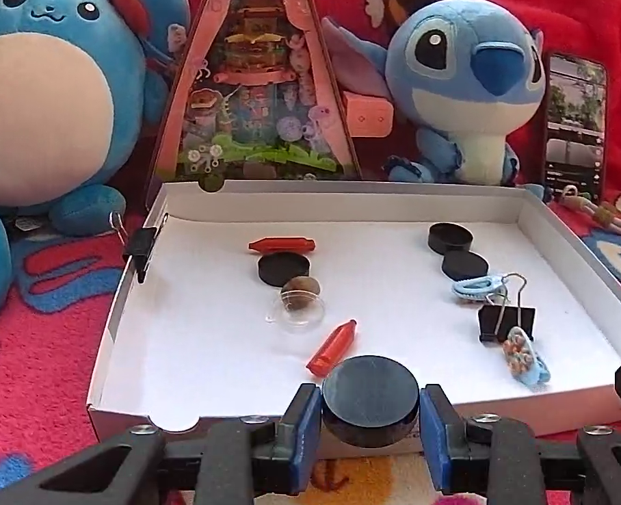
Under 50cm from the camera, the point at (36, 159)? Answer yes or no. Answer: yes
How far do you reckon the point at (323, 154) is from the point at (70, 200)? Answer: 20.3cm
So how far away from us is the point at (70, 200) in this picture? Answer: 36.1cm
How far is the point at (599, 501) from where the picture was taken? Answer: 6.8cm
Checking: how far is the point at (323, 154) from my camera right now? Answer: 40.4cm
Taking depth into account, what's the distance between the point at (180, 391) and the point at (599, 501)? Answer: 20.9cm
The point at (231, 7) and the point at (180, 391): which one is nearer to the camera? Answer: the point at (180, 391)
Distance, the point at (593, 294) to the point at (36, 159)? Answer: 39.7cm
